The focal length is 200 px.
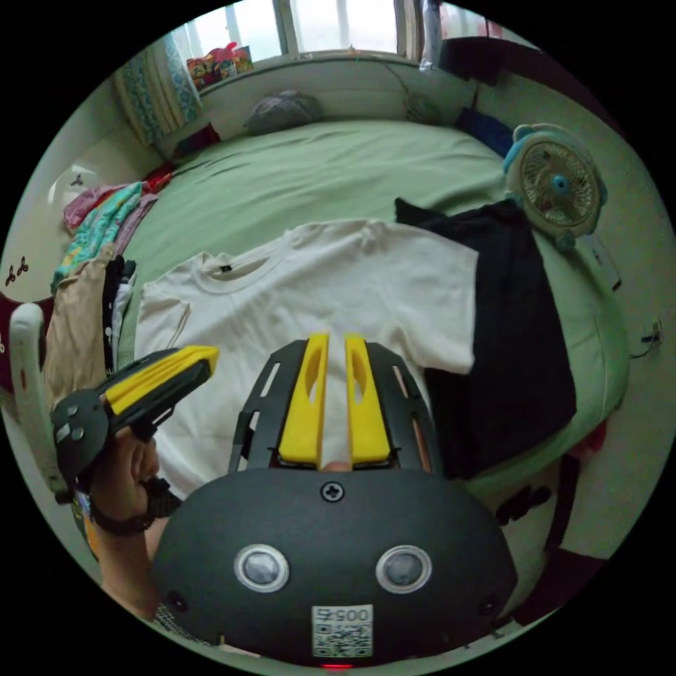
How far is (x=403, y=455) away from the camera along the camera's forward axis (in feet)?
0.191

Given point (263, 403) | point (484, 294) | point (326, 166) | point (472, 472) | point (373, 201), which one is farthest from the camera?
point (326, 166)

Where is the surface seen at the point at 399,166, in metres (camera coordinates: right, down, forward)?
(0.164, -0.458, 0.385)

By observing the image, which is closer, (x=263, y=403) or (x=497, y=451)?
(x=263, y=403)

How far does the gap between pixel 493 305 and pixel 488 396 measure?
0.406ft

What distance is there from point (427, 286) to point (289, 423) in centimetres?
23.5

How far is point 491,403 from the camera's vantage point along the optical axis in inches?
7.25

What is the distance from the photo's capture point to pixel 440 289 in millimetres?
229

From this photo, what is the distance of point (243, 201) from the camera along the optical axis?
1.213 ft

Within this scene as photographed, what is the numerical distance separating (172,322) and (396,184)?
1.732 feet

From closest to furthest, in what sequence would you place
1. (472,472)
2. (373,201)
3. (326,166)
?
(472,472)
(373,201)
(326,166)

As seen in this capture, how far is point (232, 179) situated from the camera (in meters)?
0.445

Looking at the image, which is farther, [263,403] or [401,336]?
[401,336]

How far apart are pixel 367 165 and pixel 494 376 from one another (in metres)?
0.555

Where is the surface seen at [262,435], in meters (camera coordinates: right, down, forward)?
(-0.027, 0.034, 0.063)

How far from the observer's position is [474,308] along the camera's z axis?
0.727ft

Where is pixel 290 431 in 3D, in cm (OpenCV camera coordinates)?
(-1.7, 3.3, 6.6)

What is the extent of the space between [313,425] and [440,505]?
5.0cm

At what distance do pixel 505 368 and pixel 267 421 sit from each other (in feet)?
0.892

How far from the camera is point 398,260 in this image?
25.5cm

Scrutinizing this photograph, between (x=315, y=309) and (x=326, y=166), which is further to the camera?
(x=326, y=166)

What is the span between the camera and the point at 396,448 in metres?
0.061

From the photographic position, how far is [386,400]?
77 millimetres
